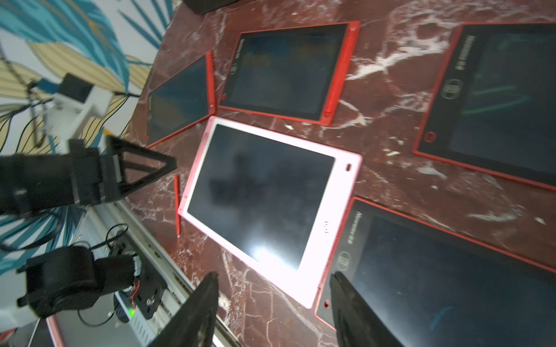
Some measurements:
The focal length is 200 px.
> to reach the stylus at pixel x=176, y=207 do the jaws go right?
No.
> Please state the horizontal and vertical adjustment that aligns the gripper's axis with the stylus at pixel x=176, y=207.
You'd move 19.3 cm left and 14.5 cm down.
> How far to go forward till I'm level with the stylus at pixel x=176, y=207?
Roughly 25.1 cm ahead of the tips.
